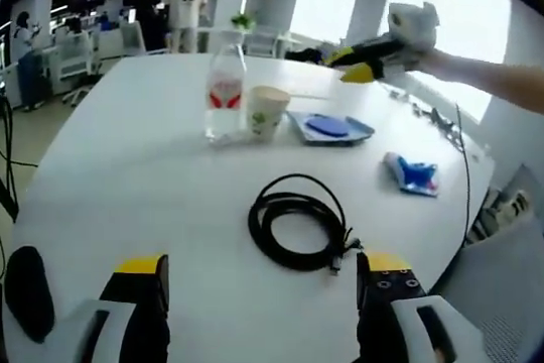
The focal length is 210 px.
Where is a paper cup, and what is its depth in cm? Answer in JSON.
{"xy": [268, 103], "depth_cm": 32.3}
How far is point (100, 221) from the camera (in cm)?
18.8
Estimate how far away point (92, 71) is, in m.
1.871
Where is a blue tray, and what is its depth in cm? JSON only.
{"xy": [360, 131], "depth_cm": 46.9}
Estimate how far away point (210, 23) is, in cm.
469.0
